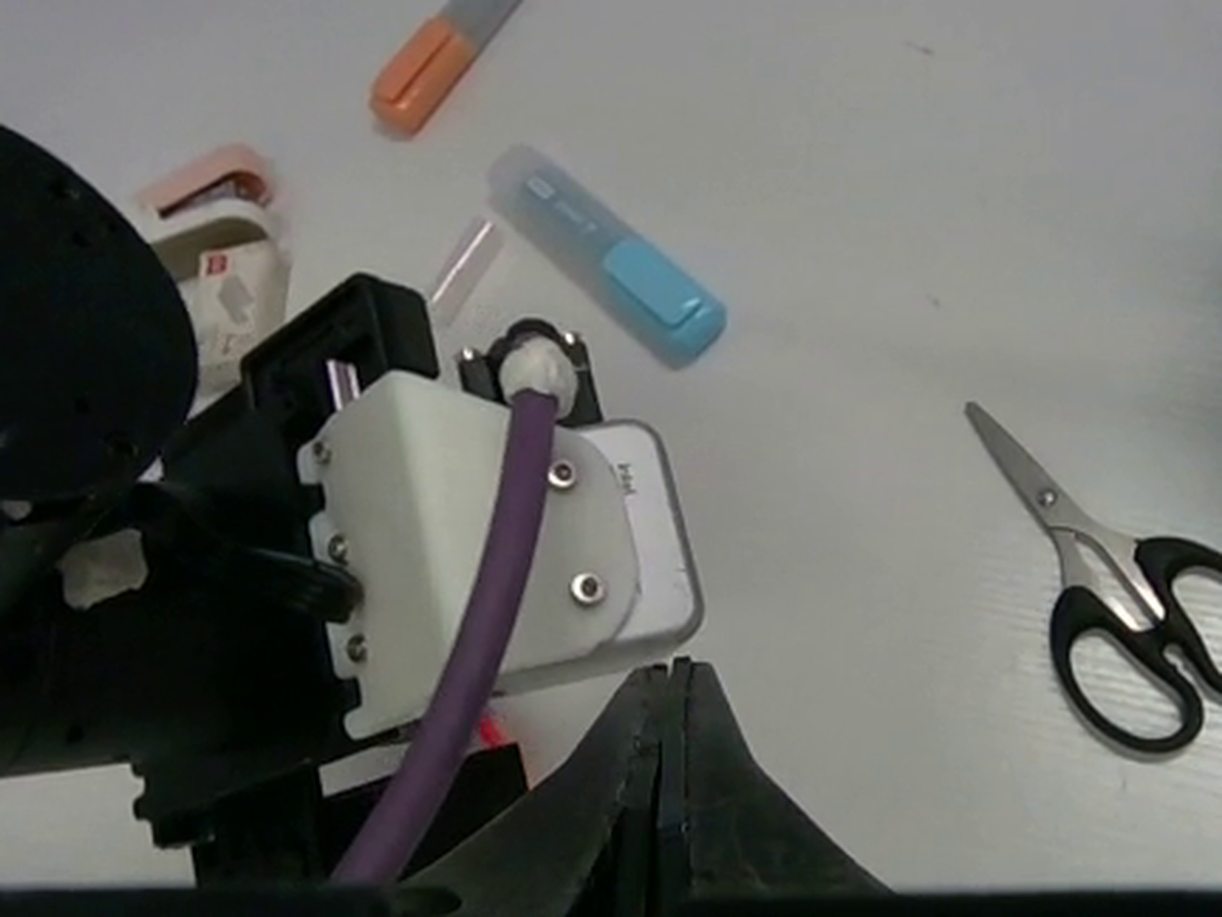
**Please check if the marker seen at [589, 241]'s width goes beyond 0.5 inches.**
Yes.

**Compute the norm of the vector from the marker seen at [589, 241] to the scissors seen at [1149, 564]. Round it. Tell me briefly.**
Somewhere around 8 inches.

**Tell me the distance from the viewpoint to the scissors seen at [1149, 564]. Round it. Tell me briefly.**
Roughly 12 inches.

